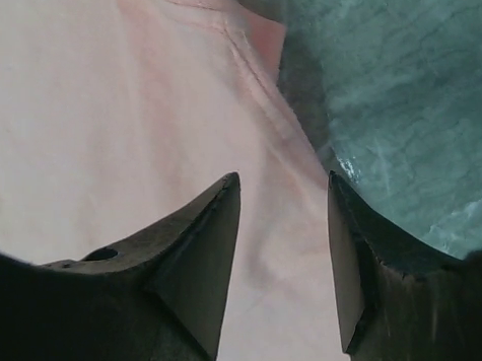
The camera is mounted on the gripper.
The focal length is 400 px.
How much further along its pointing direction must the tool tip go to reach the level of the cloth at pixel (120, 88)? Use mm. That'd be 69 mm.
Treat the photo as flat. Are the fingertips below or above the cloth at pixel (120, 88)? The fingertips appear below the cloth at pixel (120, 88) in the photo.
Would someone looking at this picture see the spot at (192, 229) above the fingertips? No.
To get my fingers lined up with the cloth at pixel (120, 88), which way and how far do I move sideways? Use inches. 3.4 in to the left, roughly.
